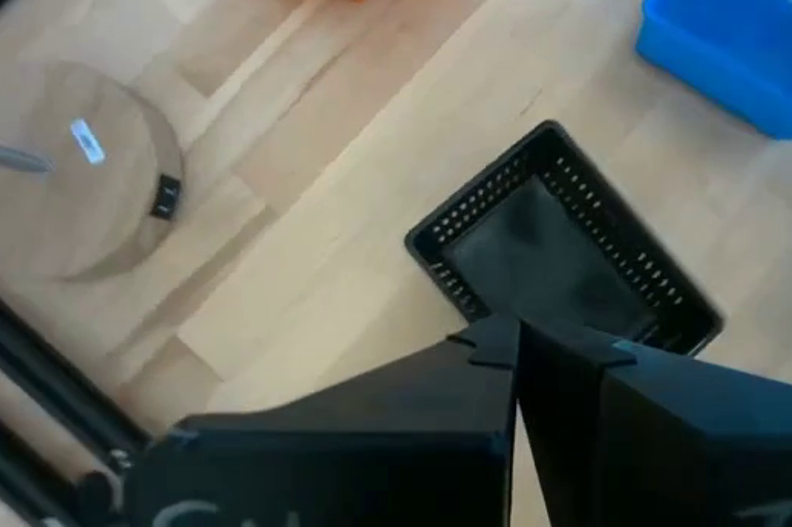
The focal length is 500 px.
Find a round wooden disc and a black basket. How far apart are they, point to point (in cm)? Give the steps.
Round wooden disc: pixel (65, 222), depth ≈ 29.8 cm
Black basket: pixel (533, 245), depth ≈ 35.0 cm
Difference across the image ≈ 29.2 cm
Depth difference = 35.0 - 29.8 = 5.2 cm
Straight-line distance = sqrt(difference across the image^2 + depth difference^2) = sqrt(29.2^2 + 5.2^2) = 29.7 cm
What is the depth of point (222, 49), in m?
0.345
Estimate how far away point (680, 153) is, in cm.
36.4
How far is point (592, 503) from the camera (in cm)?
5.9
